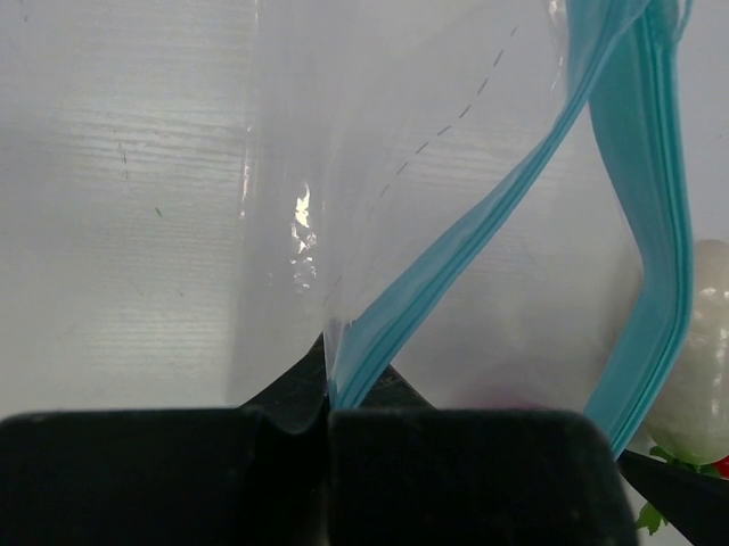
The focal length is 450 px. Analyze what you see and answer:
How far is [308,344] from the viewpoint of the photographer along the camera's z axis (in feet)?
0.826

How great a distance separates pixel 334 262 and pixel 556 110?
149mm

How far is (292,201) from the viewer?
0.232 meters

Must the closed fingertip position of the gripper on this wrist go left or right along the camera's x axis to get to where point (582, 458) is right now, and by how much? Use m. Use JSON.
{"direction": "right", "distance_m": 0.021}

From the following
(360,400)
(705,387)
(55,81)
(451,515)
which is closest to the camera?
(451,515)

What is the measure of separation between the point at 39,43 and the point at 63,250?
94 millimetres

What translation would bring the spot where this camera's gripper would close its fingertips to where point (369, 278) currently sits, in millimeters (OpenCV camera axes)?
(7, -17, 106)

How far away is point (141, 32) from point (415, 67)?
13.0 centimetres

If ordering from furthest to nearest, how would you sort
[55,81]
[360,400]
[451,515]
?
[55,81] > [360,400] > [451,515]

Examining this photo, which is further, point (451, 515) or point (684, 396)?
point (684, 396)

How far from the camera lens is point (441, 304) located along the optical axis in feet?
0.830

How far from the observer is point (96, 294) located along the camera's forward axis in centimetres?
22.8

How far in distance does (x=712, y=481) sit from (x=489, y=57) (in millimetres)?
230

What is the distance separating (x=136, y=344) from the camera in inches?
9.32

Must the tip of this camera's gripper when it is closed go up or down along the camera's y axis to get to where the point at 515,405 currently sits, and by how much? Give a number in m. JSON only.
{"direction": "down", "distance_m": 0.062}

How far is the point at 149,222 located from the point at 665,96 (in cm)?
28.5

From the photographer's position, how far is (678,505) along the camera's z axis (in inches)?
8.43

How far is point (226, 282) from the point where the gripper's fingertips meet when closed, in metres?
0.110

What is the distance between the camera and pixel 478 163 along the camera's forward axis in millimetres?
247

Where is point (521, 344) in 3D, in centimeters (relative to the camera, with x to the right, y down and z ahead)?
(9.1, 3.9, 26.5)

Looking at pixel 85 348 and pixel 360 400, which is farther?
pixel 85 348

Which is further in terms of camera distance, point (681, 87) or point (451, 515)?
point (681, 87)

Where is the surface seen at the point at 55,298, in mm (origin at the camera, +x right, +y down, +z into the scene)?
(-160, 10, 226)

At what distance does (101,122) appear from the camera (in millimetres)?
209

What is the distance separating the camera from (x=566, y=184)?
24.6 cm

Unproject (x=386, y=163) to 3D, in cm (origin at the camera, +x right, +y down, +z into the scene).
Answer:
(1.0, -6.2, 23.9)

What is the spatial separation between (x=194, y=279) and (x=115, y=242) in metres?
0.042
